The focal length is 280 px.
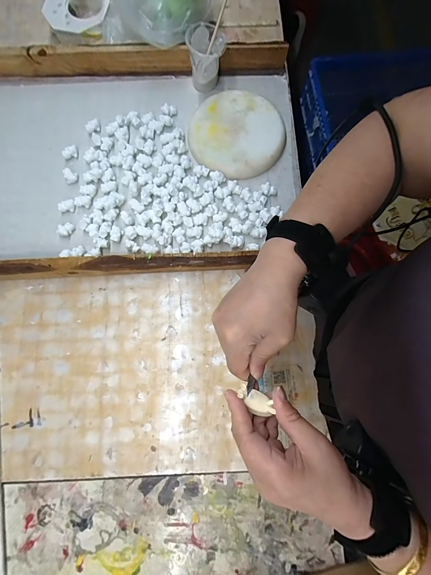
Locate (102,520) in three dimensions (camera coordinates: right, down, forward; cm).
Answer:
(-15.5, 32.1, 38.3)

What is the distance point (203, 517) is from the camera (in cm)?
38.4

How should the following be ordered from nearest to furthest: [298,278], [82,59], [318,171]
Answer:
1. [298,278]
2. [318,171]
3. [82,59]

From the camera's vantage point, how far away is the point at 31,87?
503mm

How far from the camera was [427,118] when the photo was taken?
0.233 m

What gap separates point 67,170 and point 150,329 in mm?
298

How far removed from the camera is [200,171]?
464 millimetres

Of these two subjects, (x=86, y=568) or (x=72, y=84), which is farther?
(x=72, y=84)

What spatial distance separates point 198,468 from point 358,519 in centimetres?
22.9

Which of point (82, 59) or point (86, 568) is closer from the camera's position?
point (86, 568)

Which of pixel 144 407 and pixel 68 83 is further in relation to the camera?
pixel 68 83

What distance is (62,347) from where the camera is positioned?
42.4cm

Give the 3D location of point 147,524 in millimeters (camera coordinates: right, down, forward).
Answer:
(-93, 325, 382)

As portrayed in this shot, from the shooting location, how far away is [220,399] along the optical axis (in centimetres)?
40.9

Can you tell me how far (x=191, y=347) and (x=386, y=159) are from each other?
0.332 m

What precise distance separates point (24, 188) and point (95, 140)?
0.472 feet

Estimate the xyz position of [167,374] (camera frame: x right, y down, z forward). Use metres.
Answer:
(-0.072, 0.131, 0.416)

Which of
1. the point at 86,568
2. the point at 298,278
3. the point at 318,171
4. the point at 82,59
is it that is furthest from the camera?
the point at 82,59

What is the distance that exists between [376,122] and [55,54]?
0.531m

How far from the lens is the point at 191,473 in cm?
39.1

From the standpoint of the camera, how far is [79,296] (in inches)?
17.34

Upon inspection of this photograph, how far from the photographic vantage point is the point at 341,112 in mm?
1242

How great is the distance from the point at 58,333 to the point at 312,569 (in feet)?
1.580
